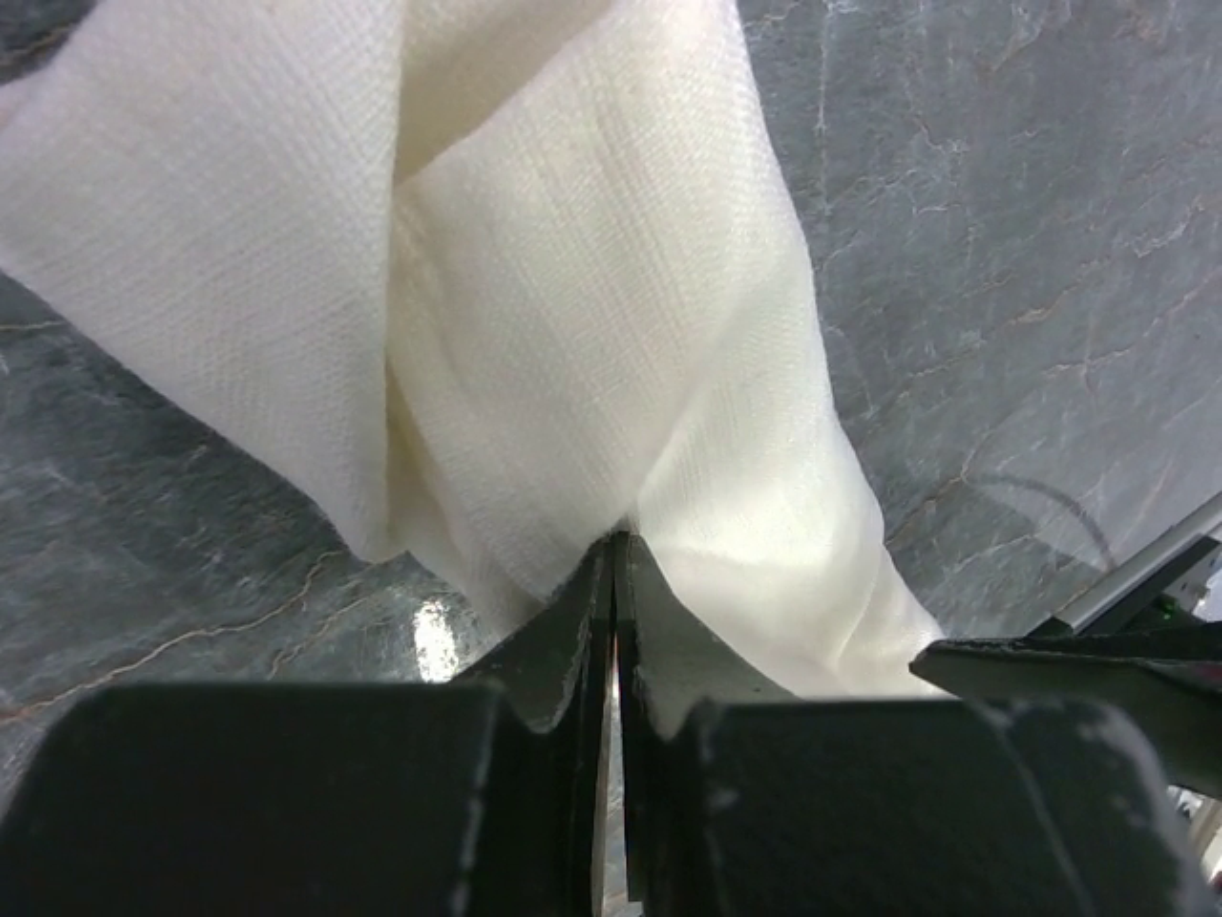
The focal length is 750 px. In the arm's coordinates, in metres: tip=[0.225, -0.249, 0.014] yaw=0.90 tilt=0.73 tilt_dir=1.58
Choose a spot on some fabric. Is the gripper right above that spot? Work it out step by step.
Fabric: pixel (464, 256)
Spot straight below the gripper: (590, 537)
Offset right in the image ≈ -0.025 m
Offset up in the image ≈ 0.061 m
Image right, in the arm's axes = (cos(yaw), sin(yaw)) = (cos(0.90), sin(0.90)) = (0.622, 0.783)
Image up, in the arm's axes = (-sin(yaw), cos(yaw)) = (-0.783, 0.622)
Move = offset right · image right + offset up · image up = -0.025 · (0.622, 0.783) + 0.061 · (-0.783, 0.622) = (-0.063, 0.018) m
New position = tip + move = (0.225, -0.249) + (-0.063, 0.018) = (0.162, -0.231) m
Length of the move = √((-0.063)² + 0.018²) = 0.066 m
Lined up (within 0.02 m)? 0.066 ≥ 0.02, so no
